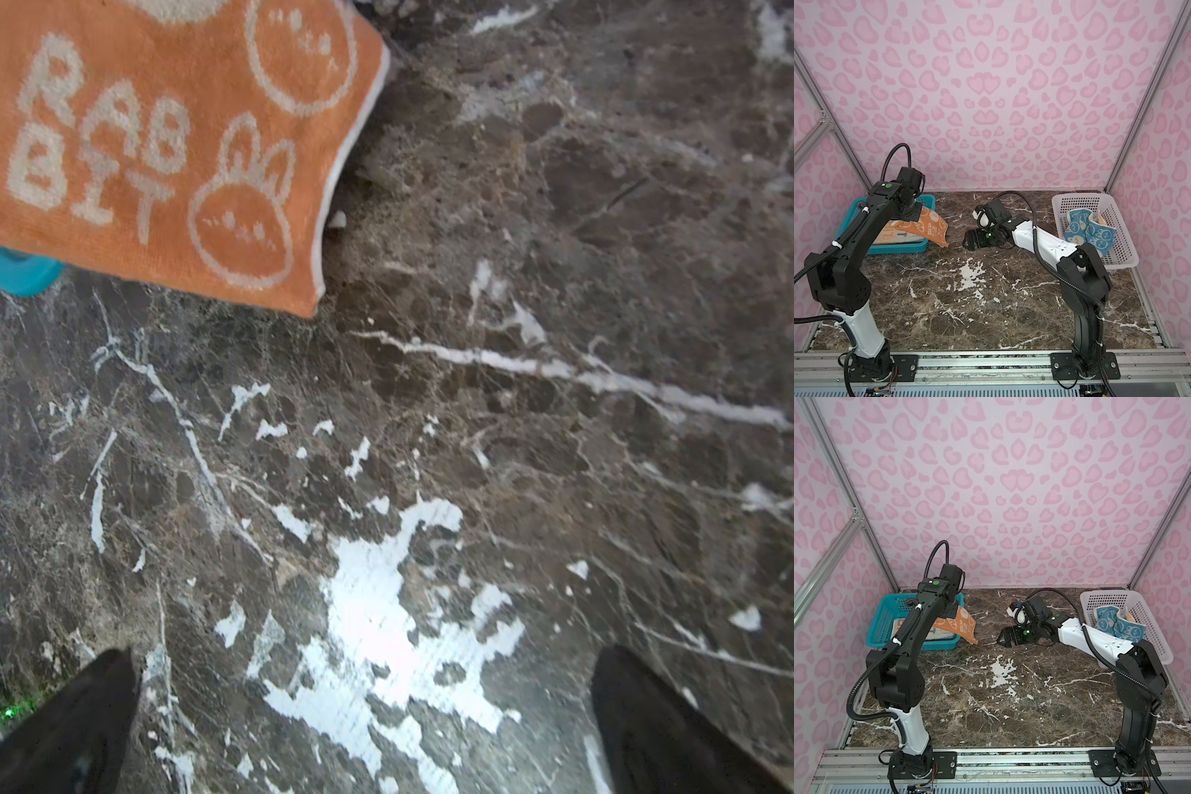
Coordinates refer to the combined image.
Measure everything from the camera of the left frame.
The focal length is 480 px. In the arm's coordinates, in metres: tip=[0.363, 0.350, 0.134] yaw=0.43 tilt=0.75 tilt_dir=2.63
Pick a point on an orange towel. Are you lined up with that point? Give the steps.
Orange towel: pixel (52, 124)
Going straight down, the gripper lands at: (494, 562)
Offset right in the image ≈ -0.114 m
Offset up in the image ≈ 0.146 m
Image right, in the arm's axes = (cos(yaw), sin(yaw)) = (cos(0.43), sin(0.43)) = (0.909, 0.417)
Image up, in the arm's axes = (-sin(yaw), cos(yaw)) = (-0.417, 0.909)
Move = offset right × image right + offset up × image up = -0.114 × (0.909, 0.417) + 0.146 × (-0.417, 0.909) = (-0.165, 0.085) m
Goal = tip + move = (0.363, 0.350) + (-0.165, 0.085) = (0.198, 0.435) m
Length of the move = √((-0.165)² + 0.085²) = 0.186 m
Lined up (within 0.02 m)? 0.186 ≥ 0.02, so no
